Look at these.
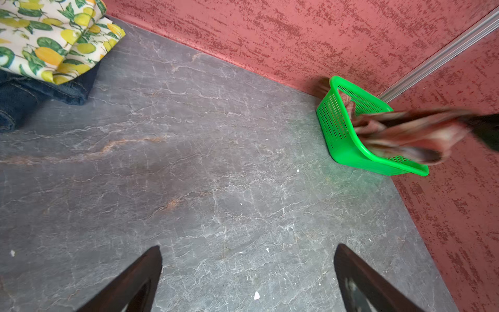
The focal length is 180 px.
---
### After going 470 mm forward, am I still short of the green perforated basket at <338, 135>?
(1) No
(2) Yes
(1)

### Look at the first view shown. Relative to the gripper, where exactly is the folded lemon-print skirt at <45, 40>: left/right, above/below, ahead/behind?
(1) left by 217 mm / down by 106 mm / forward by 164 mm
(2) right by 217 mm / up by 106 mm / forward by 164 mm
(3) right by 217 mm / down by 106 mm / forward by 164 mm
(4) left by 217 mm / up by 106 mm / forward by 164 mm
(4)

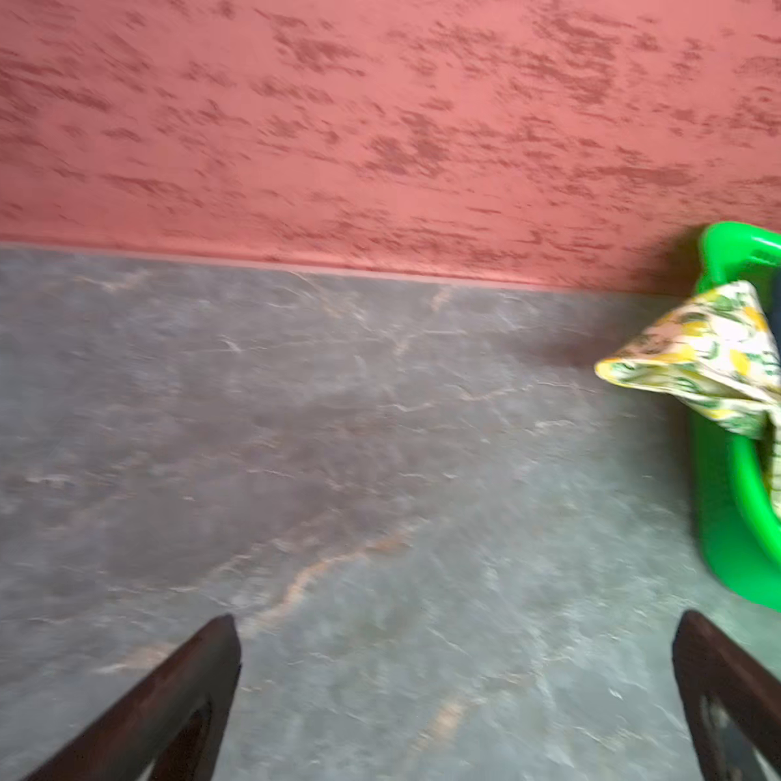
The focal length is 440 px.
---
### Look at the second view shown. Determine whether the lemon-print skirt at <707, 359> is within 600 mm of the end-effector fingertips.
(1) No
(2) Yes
(2)

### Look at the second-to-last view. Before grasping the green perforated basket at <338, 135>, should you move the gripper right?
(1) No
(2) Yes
(2)

